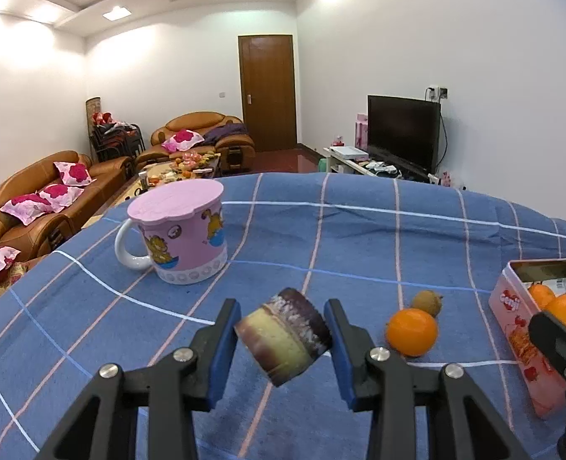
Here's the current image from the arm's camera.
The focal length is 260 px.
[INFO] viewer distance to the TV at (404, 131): 149.2 cm
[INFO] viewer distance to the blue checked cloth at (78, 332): 16.9 cm
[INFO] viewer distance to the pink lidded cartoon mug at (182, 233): 21.6 cm
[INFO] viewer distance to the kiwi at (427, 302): 18.0 cm
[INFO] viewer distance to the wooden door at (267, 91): 374.8 cm
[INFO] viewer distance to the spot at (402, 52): 143.2 cm
